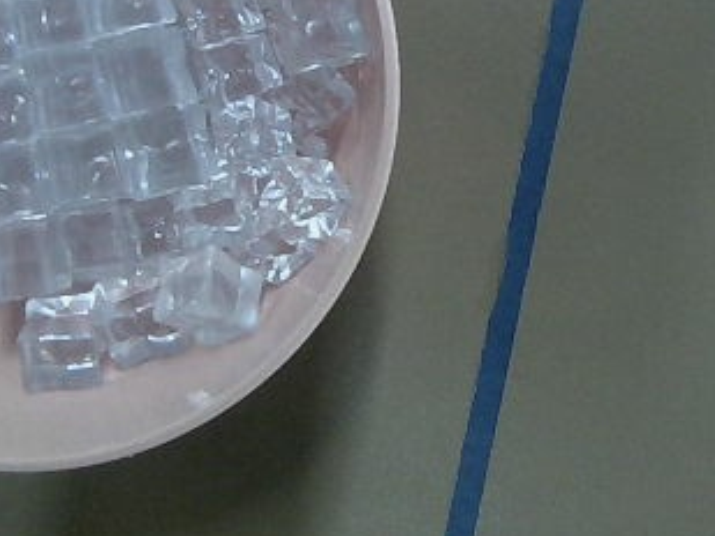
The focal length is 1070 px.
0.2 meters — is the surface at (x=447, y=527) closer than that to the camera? No.
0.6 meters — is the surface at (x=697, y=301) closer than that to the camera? Yes.
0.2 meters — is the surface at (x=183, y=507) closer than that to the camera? No.
